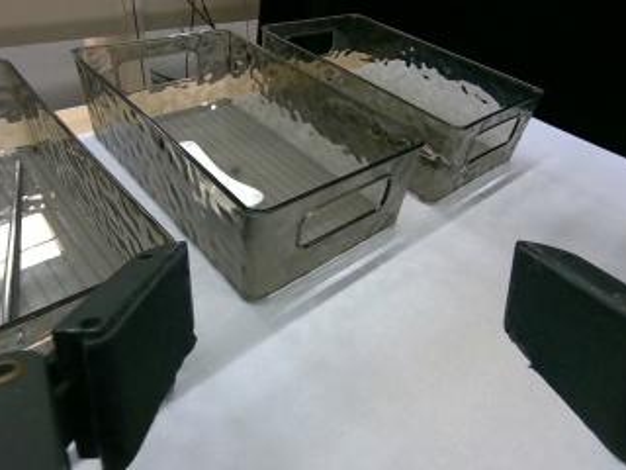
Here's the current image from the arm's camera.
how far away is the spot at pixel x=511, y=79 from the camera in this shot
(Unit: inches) 17.0 inches or so.
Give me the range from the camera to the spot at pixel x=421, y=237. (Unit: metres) Somewhere near 0.343 metres.
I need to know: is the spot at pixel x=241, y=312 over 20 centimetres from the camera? Yes.
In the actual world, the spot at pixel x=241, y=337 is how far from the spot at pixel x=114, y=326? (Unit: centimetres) Roughly 19.5 centimetres in a straight line.
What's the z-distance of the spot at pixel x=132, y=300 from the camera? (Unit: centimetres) That's 7.2 centimetres.
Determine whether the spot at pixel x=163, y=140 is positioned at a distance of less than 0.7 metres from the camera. Yes.
